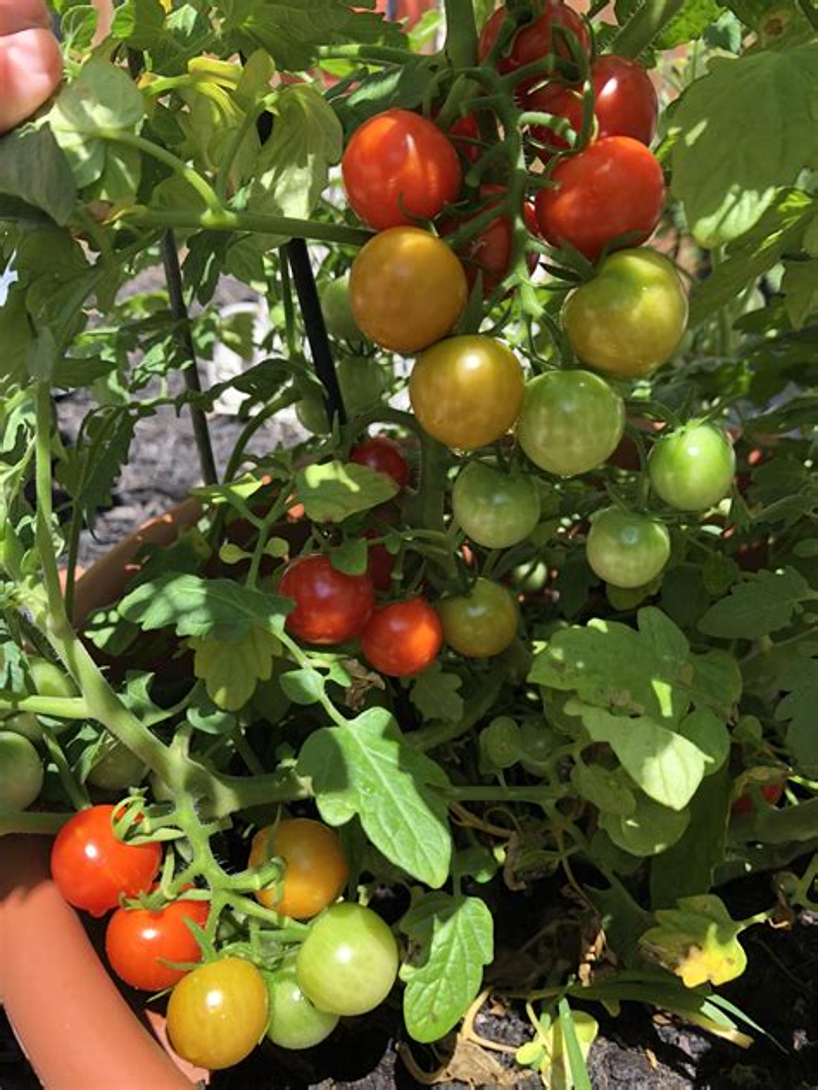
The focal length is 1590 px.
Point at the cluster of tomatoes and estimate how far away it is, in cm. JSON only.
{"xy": [232, 978], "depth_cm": 38.6}
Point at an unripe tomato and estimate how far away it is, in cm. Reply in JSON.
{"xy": [627, 314], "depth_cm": 35.7}
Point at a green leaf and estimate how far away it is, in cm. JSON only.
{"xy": [382, 792], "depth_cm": 38.2}
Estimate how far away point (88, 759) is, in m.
0.425
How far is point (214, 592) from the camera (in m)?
0.397
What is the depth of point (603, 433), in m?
0.364
